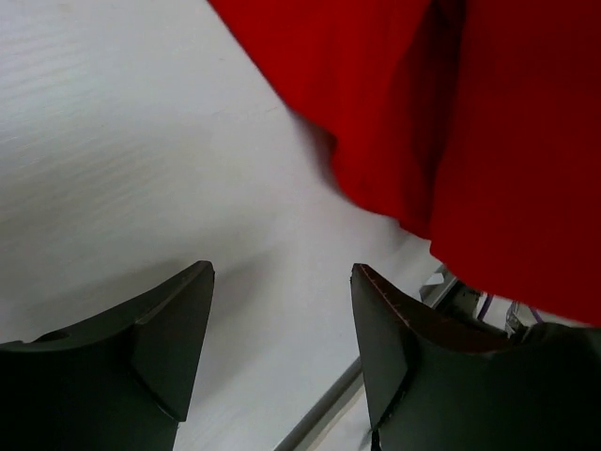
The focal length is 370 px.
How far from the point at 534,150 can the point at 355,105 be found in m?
0.10

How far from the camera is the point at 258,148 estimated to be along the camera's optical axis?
174 millimetres

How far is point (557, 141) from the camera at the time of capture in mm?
184

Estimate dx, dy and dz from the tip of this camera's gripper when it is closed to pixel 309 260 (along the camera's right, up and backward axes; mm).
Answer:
(15, -2, -75)

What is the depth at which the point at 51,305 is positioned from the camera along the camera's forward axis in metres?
0.13

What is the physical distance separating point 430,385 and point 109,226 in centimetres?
12.1

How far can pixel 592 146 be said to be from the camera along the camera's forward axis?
0.17m

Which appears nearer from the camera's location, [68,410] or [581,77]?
[68,410]

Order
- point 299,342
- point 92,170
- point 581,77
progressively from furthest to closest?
1. point 299,342
2. point 581,77
3. point 92,170

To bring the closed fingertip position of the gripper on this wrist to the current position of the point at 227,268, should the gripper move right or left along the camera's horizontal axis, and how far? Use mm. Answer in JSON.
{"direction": "left", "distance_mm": 27}

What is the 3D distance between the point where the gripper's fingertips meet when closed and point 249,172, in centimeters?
5.2

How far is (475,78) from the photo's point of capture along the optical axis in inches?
8.28

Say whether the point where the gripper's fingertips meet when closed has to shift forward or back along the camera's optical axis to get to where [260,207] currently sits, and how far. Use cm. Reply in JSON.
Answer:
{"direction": "forward", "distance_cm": 3.6}

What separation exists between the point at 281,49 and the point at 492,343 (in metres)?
0.15

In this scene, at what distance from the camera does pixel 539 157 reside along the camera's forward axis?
190 mm

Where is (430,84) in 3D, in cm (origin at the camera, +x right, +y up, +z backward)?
(9.8, 10.4, -26.2)

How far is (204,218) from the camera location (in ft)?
0.54

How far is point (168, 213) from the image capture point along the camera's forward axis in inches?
5.96

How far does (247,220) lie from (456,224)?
0.14 metres

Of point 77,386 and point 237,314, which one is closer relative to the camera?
point 77,386

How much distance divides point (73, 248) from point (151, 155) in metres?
0.04

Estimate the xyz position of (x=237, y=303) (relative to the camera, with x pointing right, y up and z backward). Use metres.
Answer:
(-0.029, -0.039, -0.192)

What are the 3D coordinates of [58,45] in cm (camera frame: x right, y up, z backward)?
(-7.1, 5.6, -11.1)

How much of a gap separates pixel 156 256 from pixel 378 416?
0.10 m

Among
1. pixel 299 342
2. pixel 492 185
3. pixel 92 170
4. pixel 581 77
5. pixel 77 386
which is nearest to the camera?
pixel 77 386

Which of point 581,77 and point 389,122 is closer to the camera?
point 581,77

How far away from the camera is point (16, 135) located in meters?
0.11
